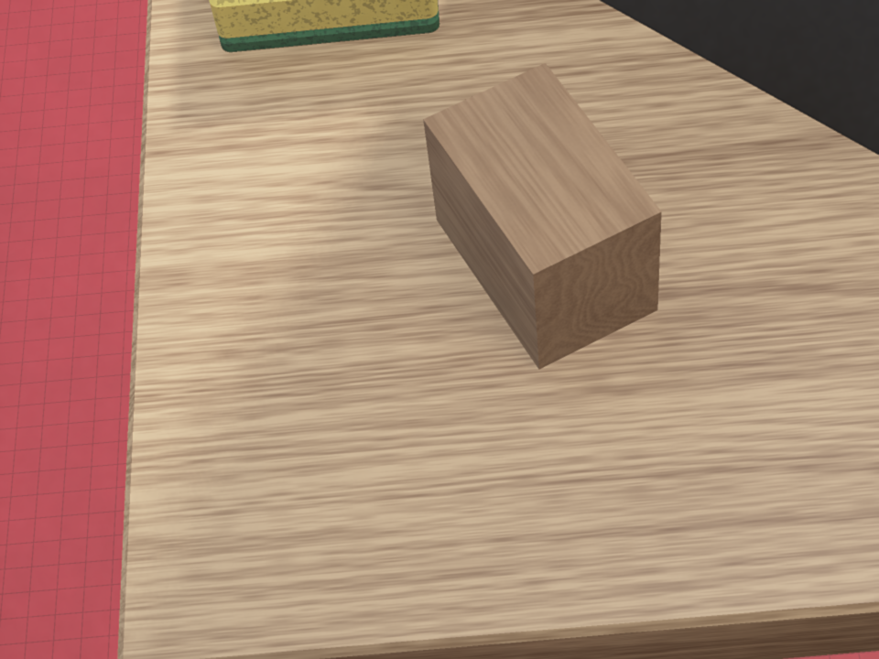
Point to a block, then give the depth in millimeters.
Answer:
[544, 214], 496 millimeters

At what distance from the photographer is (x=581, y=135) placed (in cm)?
51.0

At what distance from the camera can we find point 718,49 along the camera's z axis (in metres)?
0.58

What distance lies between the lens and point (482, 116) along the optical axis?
1.695ft

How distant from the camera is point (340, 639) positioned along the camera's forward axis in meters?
0.48

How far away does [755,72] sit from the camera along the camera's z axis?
1.875 ft

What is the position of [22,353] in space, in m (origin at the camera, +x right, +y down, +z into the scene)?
(-0.322, 0.019, 1.403)

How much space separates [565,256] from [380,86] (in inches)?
5.09

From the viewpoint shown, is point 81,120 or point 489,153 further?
point 81,120

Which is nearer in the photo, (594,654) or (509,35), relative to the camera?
(594,654)

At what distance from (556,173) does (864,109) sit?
0.354ft

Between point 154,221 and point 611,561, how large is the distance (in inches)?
7.18

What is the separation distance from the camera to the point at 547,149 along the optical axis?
1.667ft

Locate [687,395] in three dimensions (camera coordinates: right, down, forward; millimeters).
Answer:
(70, 19, 516)

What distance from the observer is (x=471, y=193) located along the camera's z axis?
50.6 cm

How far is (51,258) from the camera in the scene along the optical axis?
4.762 ft

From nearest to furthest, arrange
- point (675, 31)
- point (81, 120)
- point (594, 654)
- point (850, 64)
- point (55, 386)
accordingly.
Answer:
point (594, 654), point (850, 64), point (675, 31), point (55, 386), point (81, 120)

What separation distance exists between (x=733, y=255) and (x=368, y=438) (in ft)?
0.40
